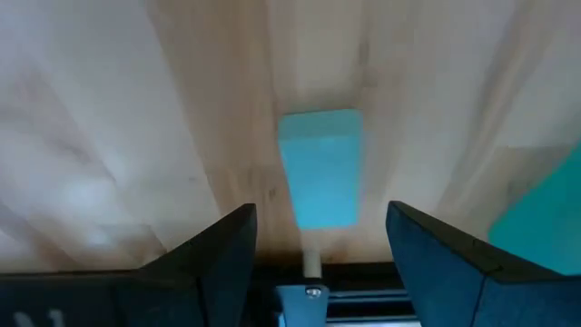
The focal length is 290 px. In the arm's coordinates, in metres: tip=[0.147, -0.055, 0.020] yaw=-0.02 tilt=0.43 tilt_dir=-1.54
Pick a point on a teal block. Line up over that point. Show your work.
Teal block: at (320, 135)
Where the gripper would land: (317, 171)
Gap right in the picture ≈ 0.000 m
Gap up in the picture ≈ 0.019 m
Picture right, in the arm's axes = (cos(yaw), sin(yaw)) = (cos(-0.02), sin(-0.02)) = (1.000, -0.020)
Picture up, in the arm's axes = (-sin(yaw), cos(yaw)) = (0.020, 1.000)
Move = gap right · picture right + gap up · picture up = 0.000 · (1.000, -0.020) + 0.019 · (0.020, 1.000) = (0.000, 0.019) m
New position = tip + move = (0.147, -0.055) + (0.000, 0.019) = (0.147, -0.036) m
Length of the move = √(0.000² + 0.019²) = 0.019 m
Already lined up (within 0.02 m)? 0.019 < 0.02, so yes
